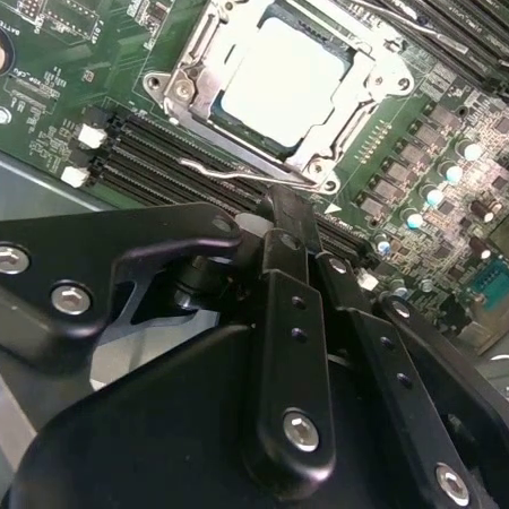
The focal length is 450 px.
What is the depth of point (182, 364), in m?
0.07
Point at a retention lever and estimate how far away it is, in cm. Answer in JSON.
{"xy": [234, 174], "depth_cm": 21.4}
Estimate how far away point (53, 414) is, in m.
0.06
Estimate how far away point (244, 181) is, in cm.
21.6
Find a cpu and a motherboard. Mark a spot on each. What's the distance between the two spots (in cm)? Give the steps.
Cpu: pixel (284, 79), depth: about 18.9 cm
Motherboard: pixel (42, 79), depth: about 19.4 cm
Gap across the image: about 10.5 cm
Depth gap = 19.4 - 18.9 = 0.5 cm
Total distance = sqrt(gap across the image^2 + depth gap^2) = sqrt(10.5^2 + 0.5^2) = 10.5 cm
